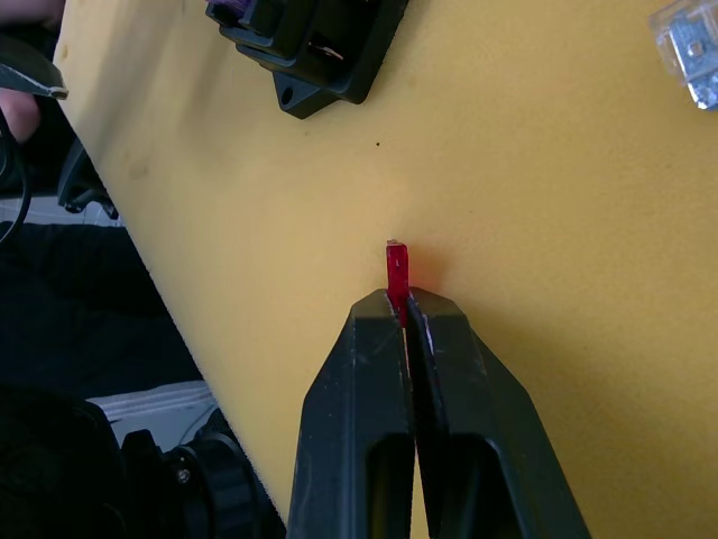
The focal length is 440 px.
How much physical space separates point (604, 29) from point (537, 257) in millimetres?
42

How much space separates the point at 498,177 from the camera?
9.0 centimetres

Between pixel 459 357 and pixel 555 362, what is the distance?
22mm

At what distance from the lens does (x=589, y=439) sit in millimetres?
76

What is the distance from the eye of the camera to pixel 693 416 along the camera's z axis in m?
0.066

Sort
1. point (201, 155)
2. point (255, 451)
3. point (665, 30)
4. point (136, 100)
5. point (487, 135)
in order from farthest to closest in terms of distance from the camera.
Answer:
point (136, 100), point (201, 155), point (255, 451), point (487, 135), point (665, 30)

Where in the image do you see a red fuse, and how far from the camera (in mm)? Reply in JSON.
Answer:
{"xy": [397, 270], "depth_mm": 98}

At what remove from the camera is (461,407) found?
6.1cm

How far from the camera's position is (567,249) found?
0.263 feet

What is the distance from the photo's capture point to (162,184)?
211mm

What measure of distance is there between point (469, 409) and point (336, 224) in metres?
0.072

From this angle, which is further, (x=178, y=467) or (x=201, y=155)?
(x=178, y=467)

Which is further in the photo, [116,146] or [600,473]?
[116,146]

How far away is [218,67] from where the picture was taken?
0.595ft

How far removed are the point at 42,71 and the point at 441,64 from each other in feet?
0.447

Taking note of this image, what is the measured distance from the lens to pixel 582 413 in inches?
3.02

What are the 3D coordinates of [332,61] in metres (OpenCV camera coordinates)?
(-0.008, -0.055, 0.117)

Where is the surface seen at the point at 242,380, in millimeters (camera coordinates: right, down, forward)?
(-39, 37, 146)
